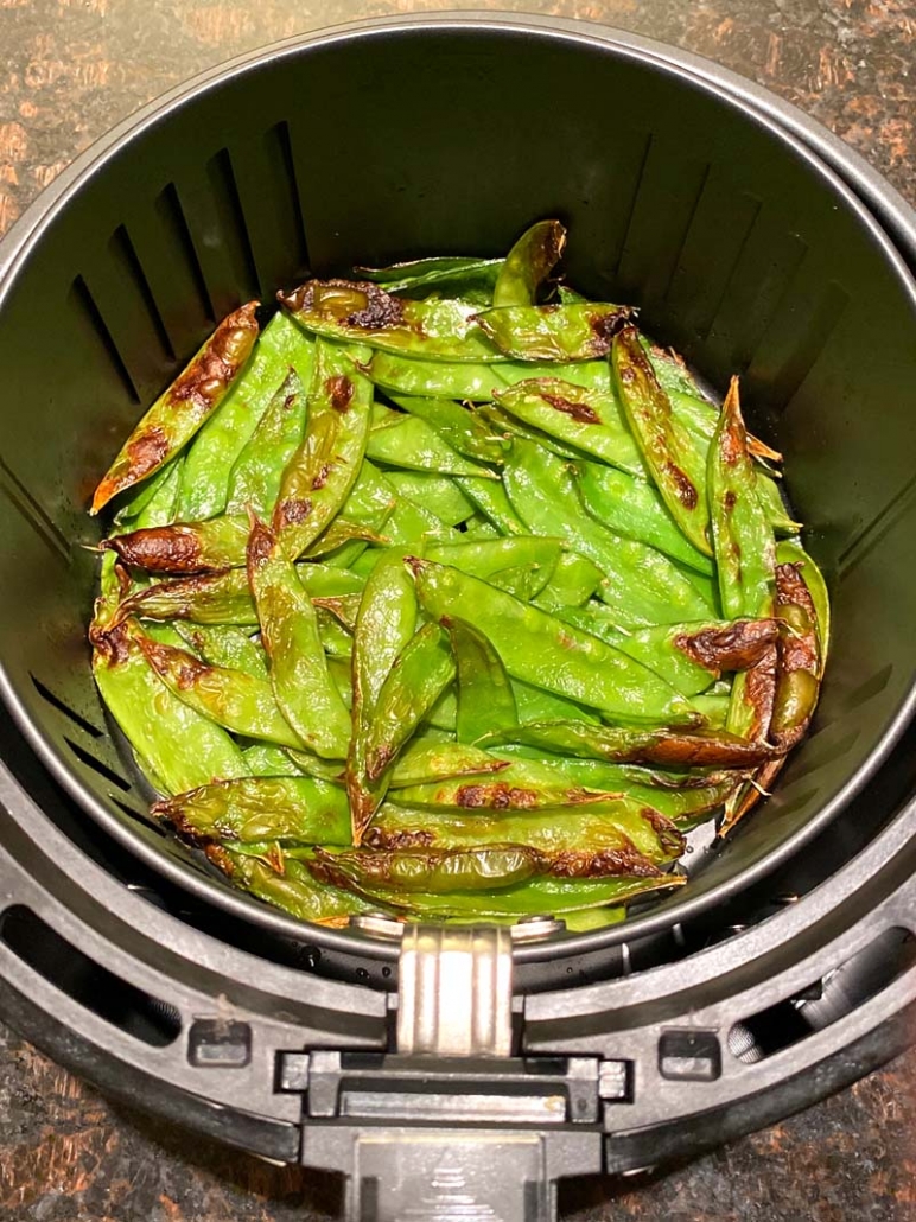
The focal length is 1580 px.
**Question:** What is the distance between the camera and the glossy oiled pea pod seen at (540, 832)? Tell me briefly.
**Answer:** It's 38.1 centimeters away.

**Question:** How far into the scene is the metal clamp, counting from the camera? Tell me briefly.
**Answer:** Somewhere near 31.5 centimeters.

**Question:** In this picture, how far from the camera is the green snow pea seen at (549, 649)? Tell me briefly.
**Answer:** Around 39.4 centimeters.

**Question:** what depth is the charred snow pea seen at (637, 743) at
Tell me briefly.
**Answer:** It's 38.4 centimeters away.

